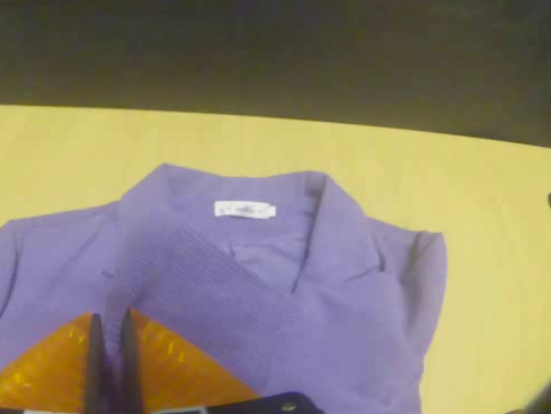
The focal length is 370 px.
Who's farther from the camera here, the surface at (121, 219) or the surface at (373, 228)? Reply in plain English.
The surface at (373, 228), it's more distant.
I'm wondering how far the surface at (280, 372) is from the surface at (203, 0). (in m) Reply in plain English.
The distance is about 0.369 m.
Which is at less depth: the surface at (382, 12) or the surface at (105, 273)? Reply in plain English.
The surface at (105, 273) is closer to the camera.
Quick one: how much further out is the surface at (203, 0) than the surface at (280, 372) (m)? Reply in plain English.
0.095 m farther.
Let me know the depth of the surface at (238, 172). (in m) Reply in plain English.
Estimated at 0.372 m.
